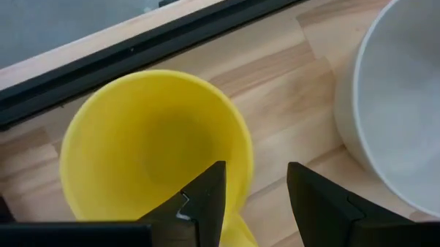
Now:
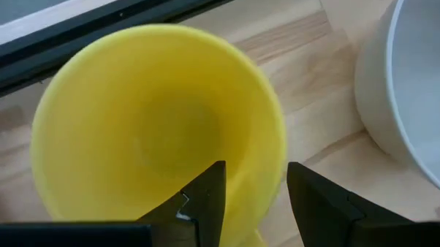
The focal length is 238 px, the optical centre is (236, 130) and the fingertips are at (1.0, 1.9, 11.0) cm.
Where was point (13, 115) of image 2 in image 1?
[39, 135]
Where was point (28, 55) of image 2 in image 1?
[54, 85]
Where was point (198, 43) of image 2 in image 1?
[186, 82]
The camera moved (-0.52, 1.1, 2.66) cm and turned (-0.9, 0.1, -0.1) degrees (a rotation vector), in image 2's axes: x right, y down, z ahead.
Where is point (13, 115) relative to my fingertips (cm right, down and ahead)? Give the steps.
Same point in image 1: (39, 135)
Lens distortion: small
Corrected for the turn = (39, 135) rotated by (0.9, -0.1, 0.1) degrees = (38, 131)
Shift in x = 38 − 13 = 25 px
Pixels from centre = 38 − 236 = -198 px
Depth = (focal length × move right − pixels from centre × move ahead) / shift = (238 × (-0.52) − (-198) × 2.66) / 25 = (-123.76 − (-526.68)) / 25 = 402.92 / 25 = 16.1 cm
Right of the camera ≈ -15.3 cm
Down from the camera ≈ -1.0 cm
From the fingertips = (right, down, depth) − fingertips = (-15.3, -1.0, 16.1) − (1.0, 1.9, 11.0) = (-16.3, -2.9, 5.1) cm
Between the fingers? no
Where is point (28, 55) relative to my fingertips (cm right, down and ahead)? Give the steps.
Same point in image 1: (54, 85)
Lens distortion: small
Corrected for the turn = (54, 85) rotated by (0.9, -0.1, 0.1) degrees = (53, 81)
Shift in y = 81 − 55 = 26 px
Pixels from centre = 81 − 130 = -49 px
Depth = (focal length × move down − pixels from centre × move ahead) / shift = (238 × 1.1 − (-49) × 2.66) / 26 = (261.8 − (-130.34)) / 26 = 392.14 / 26 = 15.1 cm
Right of the camera ≈ -13.3 cm
Down from the camera ≈ -4.9 cm
From the fingertips = (right, down, depth) − fingertips = (-13.3, -4.9, 15.1) − (1.0, 1.9, 11.0) = (-14.3, -6.8, 4.1) cm
Between the fingers? no
